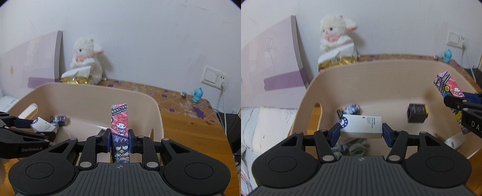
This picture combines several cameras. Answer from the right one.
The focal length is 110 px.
<question>What's the as-the-crow-flies distance from the box seen at 361,126 to the bin seen at 392,78?</question>
<answer>about 13.4 cm</answer>
<question>How much extra depth does the spot at pixel 338,113 have over the box seen at 361,126?</question>
<answer>about 10.1 cm</answer>
<question>Distance of the small cube seen at 417,113 from camera < 10 cm?</question>
<answer>no</answer>
<question>distance camera the bin seen at 392,78</question>
<answer>about 23.4 cm</answer>
<question>How far away from the viewer does the spot at pixel 406,58 sit?</question>
<answer>about 48.1 cm</answer>
<question>Distance from camera to the spot at pixel 266,112: does it exceed 40 cm?</question>
<answer>yes</answer>
<question>Work out how far the small cube seen at 417,113 is from the spot at pixel 338,113.</question>
<answer>about 17.3 cm</answer>
